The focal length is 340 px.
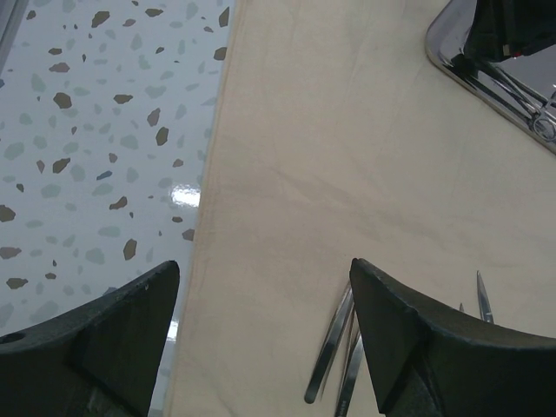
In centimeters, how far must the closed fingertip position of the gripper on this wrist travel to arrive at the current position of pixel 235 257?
18.4

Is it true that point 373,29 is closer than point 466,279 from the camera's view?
No

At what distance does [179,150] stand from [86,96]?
0.383 feet

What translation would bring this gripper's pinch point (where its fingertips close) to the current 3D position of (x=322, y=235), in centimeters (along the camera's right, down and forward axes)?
(4.7, 0.0, 18.6)

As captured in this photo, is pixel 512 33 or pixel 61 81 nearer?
pixel 512 33

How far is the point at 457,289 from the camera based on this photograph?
33.1 centimetres

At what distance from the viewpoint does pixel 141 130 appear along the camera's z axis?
35.0cm

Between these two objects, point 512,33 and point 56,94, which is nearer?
point 512,33

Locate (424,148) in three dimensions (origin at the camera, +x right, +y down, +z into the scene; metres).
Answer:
(0.148, -0.066, 0.355)

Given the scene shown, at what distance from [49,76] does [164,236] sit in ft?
0.708

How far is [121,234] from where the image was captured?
0.330 m

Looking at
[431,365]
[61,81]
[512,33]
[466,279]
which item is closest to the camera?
[431,365]

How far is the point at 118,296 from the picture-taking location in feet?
0.330

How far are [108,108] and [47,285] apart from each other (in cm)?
18.6

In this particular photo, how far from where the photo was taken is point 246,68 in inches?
14.27

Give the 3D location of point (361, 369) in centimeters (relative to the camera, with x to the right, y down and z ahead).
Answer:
(7.3, 14.8, 31.4)

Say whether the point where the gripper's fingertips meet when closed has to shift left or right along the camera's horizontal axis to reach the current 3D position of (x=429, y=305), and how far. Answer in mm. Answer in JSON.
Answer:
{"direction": "right", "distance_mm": 48}

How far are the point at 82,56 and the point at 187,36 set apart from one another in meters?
0.114

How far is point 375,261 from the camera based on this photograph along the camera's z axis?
0.333 m

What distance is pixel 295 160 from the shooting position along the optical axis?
346 mm

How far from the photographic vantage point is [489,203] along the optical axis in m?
0.348

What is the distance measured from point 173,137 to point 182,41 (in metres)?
0.112

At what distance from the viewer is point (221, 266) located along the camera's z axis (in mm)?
325

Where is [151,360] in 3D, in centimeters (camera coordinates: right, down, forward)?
(-4.5, 5.1, 11.4)

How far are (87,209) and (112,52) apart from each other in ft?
0.568

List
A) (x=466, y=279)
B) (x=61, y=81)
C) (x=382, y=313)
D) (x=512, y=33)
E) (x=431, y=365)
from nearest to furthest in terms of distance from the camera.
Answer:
1. (x=431, y=365)
2. (x=382, y=313)
3. (x=512, y=33)
4. (x=466, y=279)
5. (x=61, y=81)

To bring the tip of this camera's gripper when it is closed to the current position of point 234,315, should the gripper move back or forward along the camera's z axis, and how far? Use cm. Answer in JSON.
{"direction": "forward", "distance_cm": 16.9}
